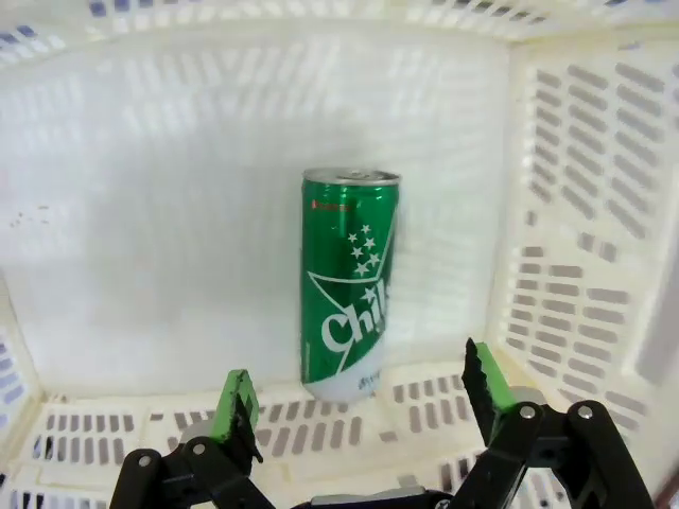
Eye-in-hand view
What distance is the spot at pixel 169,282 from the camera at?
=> ~22.4 cm
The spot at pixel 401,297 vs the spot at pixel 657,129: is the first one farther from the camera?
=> yes
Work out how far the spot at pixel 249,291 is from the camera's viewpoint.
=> ~23.7 cm
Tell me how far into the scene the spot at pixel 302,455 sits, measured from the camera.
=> ~20.3 cm
